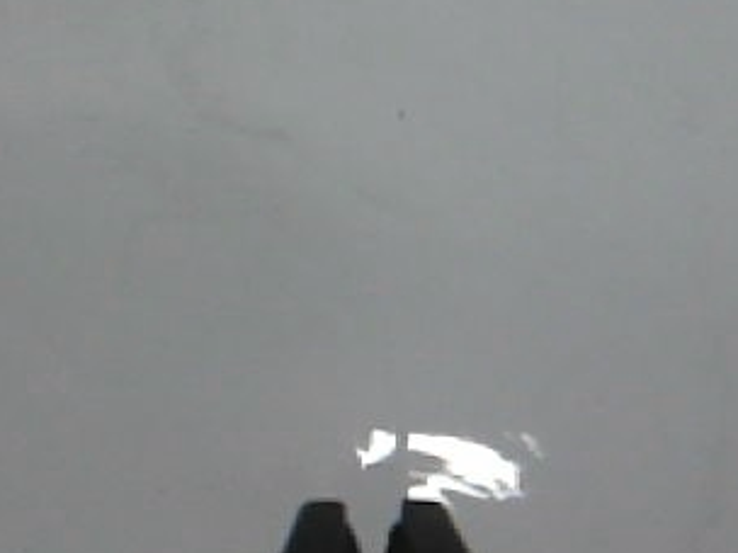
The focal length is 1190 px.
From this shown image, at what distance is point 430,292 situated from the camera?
0.490 feet

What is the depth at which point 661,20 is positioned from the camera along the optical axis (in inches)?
6.00

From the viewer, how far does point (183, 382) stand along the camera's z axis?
0.147 meters

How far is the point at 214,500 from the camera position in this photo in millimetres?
147

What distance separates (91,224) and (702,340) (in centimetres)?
7.8

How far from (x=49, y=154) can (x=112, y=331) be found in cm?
2.3

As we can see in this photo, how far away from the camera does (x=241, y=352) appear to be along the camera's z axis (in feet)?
0.485

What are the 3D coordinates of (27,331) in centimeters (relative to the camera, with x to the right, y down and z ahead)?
(-4.2, 0.7, 14.7)

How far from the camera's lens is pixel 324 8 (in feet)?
0.496

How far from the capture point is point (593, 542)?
14.8cm

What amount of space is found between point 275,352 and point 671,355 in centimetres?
4.9

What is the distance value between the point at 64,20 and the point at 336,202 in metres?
0.041

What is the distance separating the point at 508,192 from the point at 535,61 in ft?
0.056

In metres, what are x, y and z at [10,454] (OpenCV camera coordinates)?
(-0.043, 0.021, 0.146)

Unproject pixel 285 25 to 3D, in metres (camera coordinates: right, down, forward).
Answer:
(-0.011, -0.032, 0.151)

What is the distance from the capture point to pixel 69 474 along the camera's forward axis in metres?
0.146

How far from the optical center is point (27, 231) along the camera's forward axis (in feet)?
0.485
